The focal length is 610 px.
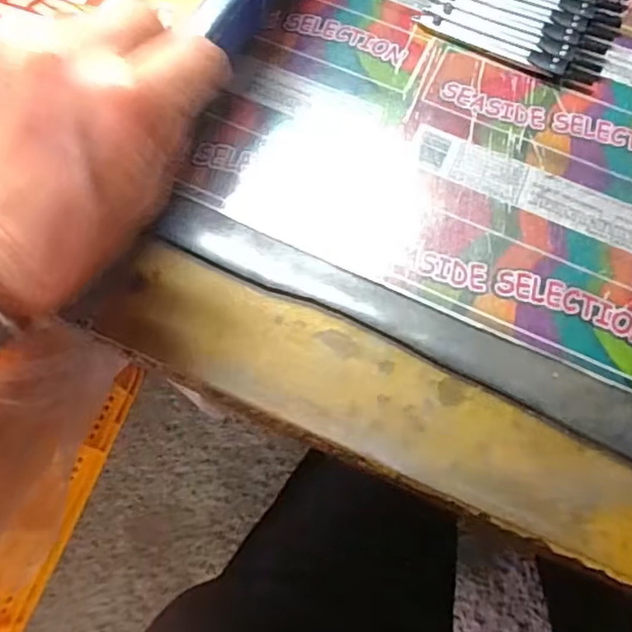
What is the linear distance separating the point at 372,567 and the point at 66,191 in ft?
1.182

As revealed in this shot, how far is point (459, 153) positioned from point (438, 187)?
2.7 cm

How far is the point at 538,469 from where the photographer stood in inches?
11.40

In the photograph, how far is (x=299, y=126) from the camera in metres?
0.349

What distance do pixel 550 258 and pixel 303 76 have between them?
7.05 inches

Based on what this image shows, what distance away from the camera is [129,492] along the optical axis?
89.5 cm

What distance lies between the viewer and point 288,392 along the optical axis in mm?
300

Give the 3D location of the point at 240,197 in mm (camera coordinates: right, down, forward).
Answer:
(-41, -67, 331)

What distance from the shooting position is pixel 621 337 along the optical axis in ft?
1.016

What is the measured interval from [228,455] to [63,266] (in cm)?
79.0

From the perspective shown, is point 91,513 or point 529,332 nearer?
point 529,332

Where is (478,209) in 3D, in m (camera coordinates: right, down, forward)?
(0.089, -0.060, 0.331)

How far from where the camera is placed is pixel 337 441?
29.4cm

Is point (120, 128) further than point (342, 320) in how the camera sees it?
No

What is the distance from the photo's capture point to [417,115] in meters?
0.351

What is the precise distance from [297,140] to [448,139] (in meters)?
0.088

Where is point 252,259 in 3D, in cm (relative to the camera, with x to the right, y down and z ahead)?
(-3.3, -3.1, 31.5)

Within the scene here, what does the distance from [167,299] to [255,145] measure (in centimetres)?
10.3

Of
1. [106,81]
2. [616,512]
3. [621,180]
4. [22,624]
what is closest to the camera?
[106,81]

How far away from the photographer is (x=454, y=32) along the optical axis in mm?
367

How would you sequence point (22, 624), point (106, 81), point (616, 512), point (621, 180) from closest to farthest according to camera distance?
point (106, 81) < point (616, 512) < point (621, 180) < point (22, 624)

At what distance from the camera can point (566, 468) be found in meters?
0.288

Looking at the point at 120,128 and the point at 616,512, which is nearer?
the point at 120,128
